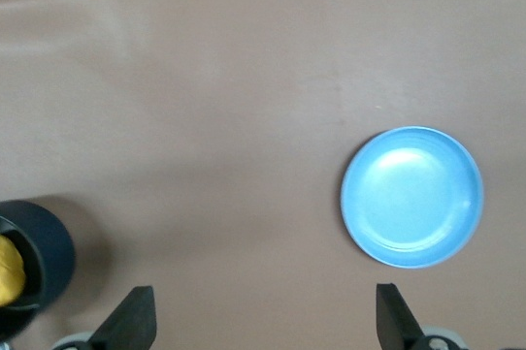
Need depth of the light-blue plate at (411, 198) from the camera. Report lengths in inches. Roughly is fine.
21 inches
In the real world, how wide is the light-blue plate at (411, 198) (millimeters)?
200 millimeters
